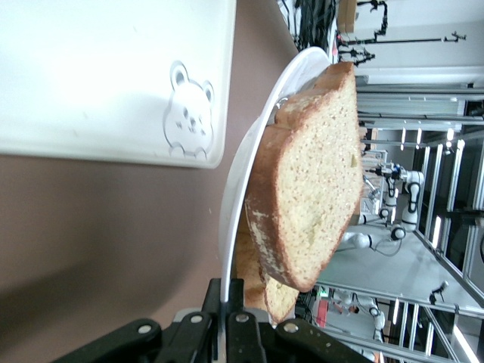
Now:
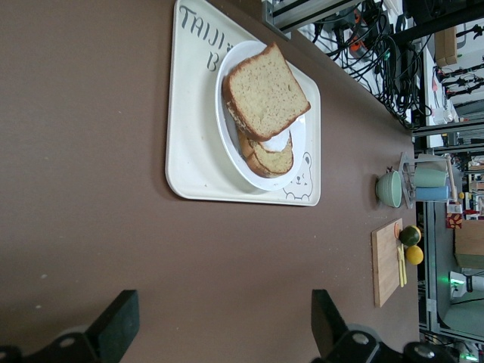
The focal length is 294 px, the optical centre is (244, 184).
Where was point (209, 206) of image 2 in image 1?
out of view
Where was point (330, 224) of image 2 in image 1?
hidden
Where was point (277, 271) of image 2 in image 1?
[147, 272]
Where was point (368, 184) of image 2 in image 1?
hidden
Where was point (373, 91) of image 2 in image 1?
[290, 28]
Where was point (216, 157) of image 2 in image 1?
out of view
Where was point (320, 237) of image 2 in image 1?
[217, 209]
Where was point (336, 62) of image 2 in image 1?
out of view
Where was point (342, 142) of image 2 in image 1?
[254, 81]
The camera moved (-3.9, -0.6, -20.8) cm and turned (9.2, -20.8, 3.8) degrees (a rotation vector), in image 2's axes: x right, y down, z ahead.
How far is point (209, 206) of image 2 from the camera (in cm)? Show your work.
Match in image 1: out of view, so can't triangulate
Depth ≈ 39.5 cm
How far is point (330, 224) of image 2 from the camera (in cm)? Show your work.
Match in image 1: hidden, so can't triangulate
Depth ≈ 68.4 cm
